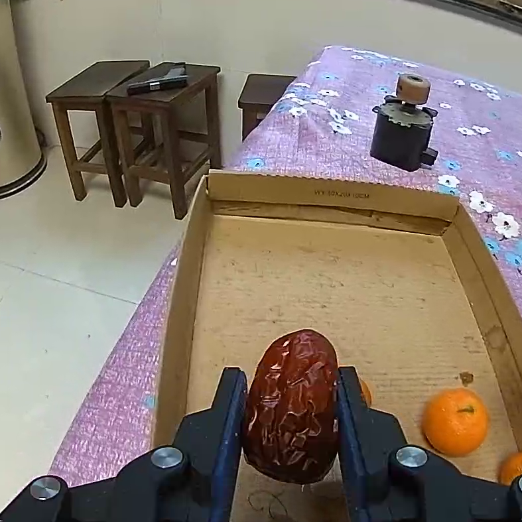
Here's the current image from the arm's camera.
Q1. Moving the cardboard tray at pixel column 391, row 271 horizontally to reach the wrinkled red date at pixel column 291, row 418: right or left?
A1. left

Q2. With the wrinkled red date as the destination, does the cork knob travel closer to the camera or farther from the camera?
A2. closer

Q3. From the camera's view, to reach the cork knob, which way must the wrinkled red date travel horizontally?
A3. right

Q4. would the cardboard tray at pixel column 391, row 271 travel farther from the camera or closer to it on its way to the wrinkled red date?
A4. closer

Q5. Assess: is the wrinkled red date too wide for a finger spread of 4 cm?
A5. no

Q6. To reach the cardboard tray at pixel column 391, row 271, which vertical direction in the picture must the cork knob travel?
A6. down

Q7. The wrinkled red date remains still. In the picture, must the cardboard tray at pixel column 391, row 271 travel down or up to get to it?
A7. down

